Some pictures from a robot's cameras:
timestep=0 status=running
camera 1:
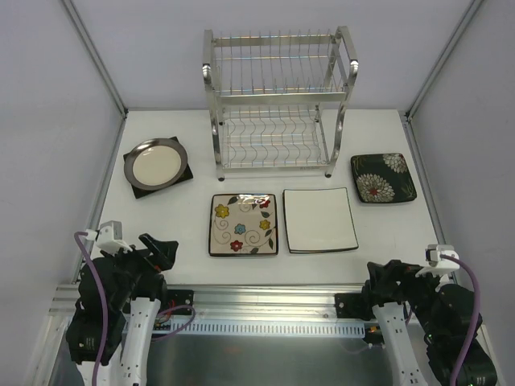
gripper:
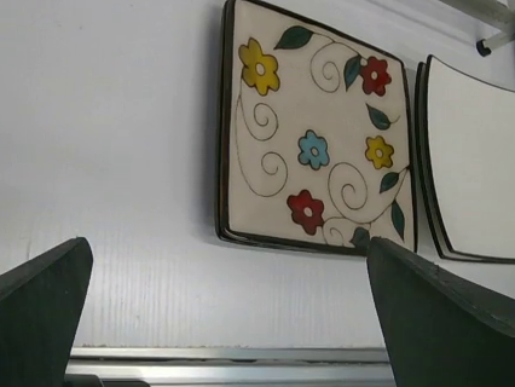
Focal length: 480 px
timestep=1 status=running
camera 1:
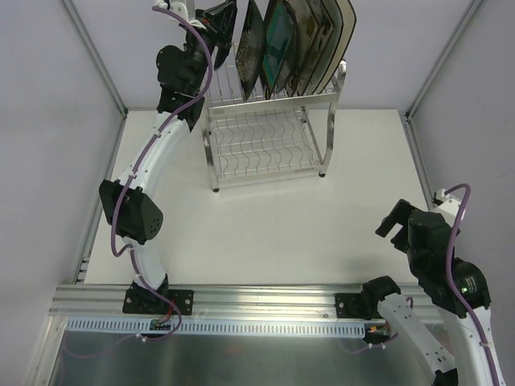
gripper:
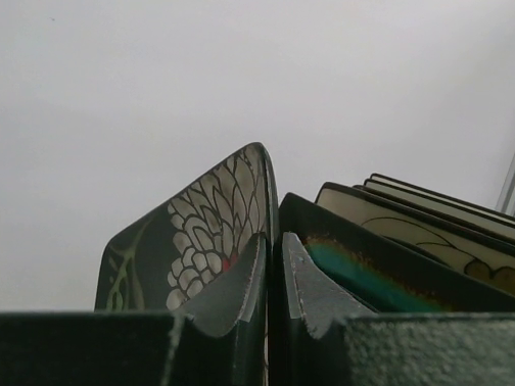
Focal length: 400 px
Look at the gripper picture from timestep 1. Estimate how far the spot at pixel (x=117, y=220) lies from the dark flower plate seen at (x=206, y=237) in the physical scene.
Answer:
~21.5cm
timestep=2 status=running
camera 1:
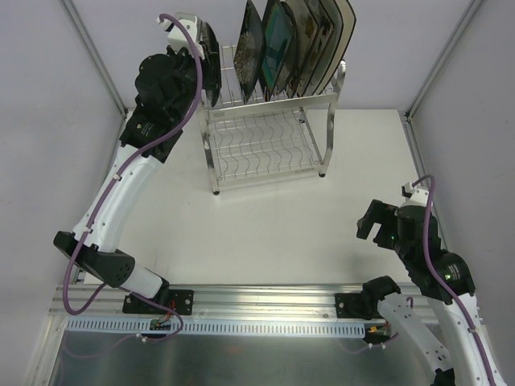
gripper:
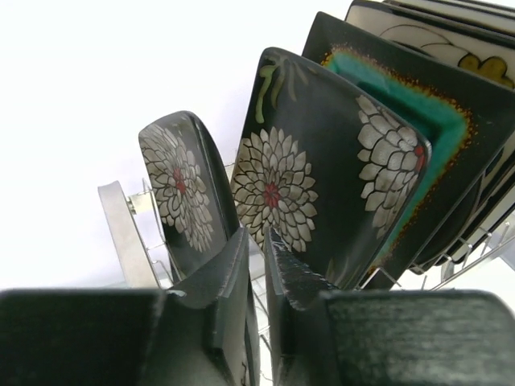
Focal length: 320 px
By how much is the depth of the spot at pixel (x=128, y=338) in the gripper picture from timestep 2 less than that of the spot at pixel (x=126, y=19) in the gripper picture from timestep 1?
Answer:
31.3cm
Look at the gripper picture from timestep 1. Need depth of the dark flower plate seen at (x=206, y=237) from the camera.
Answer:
~20.5cm
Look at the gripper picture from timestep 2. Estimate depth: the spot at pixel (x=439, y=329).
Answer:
~3.1cm
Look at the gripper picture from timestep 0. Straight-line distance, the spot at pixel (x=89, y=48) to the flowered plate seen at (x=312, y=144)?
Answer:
~20.0cm
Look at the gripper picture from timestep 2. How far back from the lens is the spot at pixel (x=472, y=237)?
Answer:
~30.4cm
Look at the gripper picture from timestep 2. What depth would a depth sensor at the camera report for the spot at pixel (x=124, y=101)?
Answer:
~44.1cm
